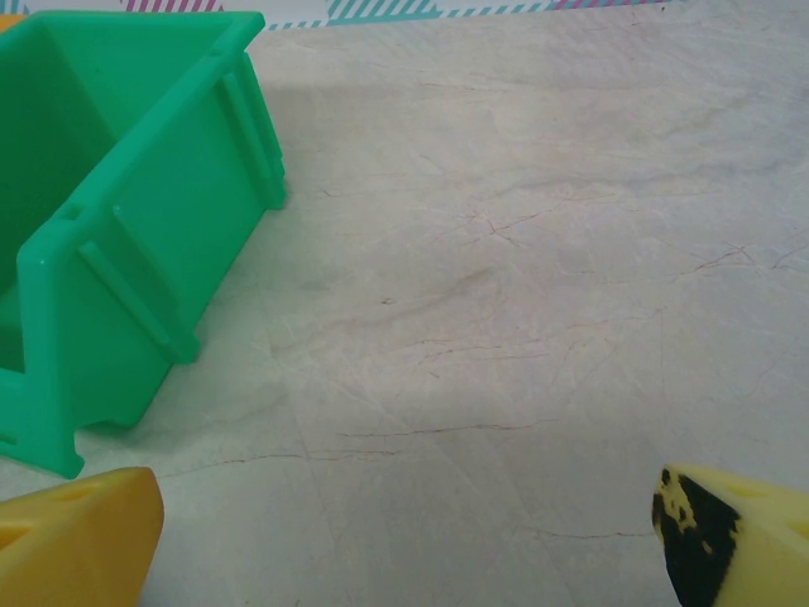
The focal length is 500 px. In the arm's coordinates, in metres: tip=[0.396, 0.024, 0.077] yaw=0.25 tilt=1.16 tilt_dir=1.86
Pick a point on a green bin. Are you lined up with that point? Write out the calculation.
Green bin: at (142, 170)
Going straight down, the gripper lands at: (427, 570)
Offset right in the image ~ -0.082 m
Offset up in the image ~ 0.100 m
Image right, in the arm's axes = (cos(yaw), sin(yaw)) = (cos(0.25), sin(0.25)) = (0.969, 0.247)
Image up, in the arm's axes = (-sin(yaw), cos(yaw)) = (-0.247, 0.969)
Move = offset right * image right + offset up * image up = -0.082 * (0.969, 0.247) + 0.100 * (-0.247, 0.969) = (-0.104, 0.077) m
Goal = tip + move = (0.396, 0.024) + (-0.104, 0.077) = (0.292, 0.101) m
Distance to move = sqrt((-0.104)**2 + 0.077**2) = 0.129 m
Lined up (within 0.02 m)? 0.129 >= 0.02, so no
